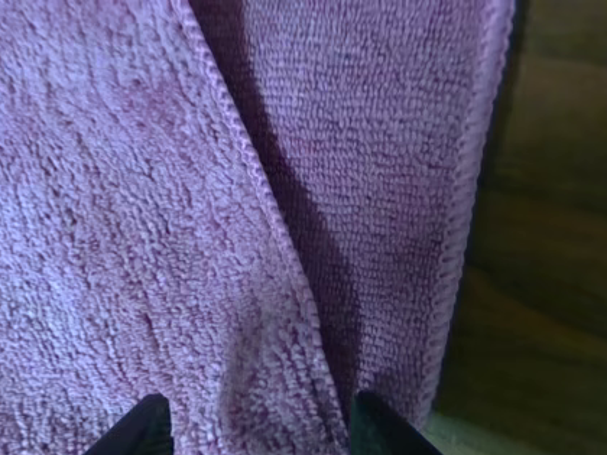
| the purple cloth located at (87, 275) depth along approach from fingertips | 4.2 centimeters |
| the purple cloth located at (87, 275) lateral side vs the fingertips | left |
